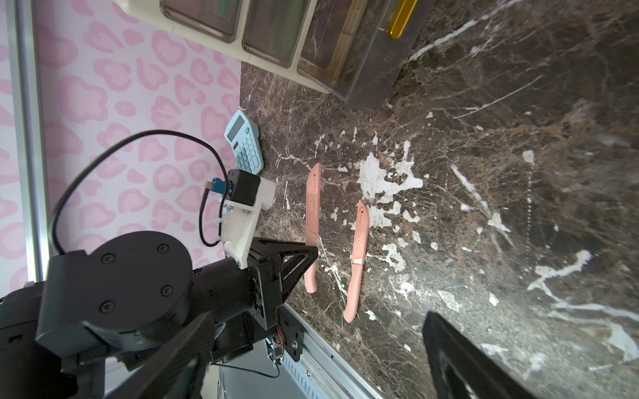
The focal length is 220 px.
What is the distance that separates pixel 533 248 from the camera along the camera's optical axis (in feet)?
0.61

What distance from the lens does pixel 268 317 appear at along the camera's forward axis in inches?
8.57

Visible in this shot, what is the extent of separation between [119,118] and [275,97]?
37.1 centimetres

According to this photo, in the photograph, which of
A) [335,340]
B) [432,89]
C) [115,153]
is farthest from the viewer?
[115,153]

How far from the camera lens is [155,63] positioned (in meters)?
0.54

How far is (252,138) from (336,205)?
11.47 inches

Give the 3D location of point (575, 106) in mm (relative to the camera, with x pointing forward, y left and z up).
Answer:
(168, -195, 66)

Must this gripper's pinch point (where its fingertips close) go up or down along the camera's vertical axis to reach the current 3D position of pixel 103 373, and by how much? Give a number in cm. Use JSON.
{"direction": "down", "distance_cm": 6.4}

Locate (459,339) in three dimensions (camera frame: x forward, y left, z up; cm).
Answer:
(7.7, -4.9, -4.5)

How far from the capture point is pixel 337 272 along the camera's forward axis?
1.170ft

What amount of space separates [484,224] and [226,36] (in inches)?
12.41

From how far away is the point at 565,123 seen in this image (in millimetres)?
172

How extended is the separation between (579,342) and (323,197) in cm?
30.2

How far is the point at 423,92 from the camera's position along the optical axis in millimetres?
252

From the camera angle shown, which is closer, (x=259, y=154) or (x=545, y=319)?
(x=545, y=319)

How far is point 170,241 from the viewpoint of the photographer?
146 mm

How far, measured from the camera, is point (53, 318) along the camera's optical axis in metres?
0.12

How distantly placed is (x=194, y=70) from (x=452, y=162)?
2.145 ft

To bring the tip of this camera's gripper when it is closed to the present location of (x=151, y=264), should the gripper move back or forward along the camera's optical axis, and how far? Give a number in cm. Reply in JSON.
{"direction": "forward", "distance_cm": 4.1}

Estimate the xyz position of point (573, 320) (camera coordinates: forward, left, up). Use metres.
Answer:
(0.171, -0.197, -0.086)

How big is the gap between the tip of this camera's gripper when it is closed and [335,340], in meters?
0.32

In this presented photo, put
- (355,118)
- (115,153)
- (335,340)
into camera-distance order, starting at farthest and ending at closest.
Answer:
1. (115,153)
2. (335,340)
3. (355,118)

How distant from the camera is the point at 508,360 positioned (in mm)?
200

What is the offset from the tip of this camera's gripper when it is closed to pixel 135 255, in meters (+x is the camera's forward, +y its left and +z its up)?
(0.041, 0.111, 0.019)

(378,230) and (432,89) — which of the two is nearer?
(432,89)

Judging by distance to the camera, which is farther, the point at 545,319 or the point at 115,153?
the point at 115,153

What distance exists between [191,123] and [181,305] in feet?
1.94
